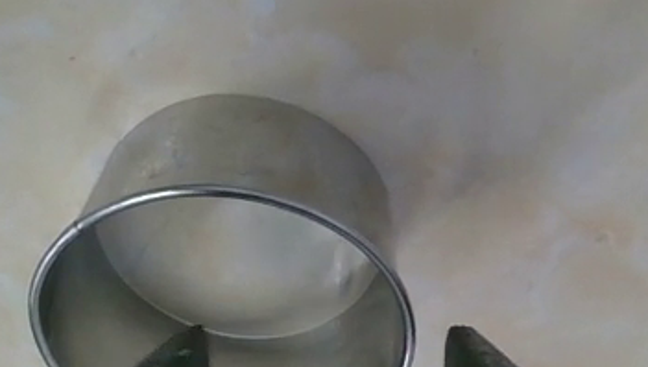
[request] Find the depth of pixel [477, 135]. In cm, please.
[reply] About 16.4cm
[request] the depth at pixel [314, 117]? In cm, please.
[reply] About 16.2cm
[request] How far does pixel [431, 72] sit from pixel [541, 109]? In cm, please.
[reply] About 2.4cm
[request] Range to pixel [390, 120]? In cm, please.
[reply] About 16.3cm
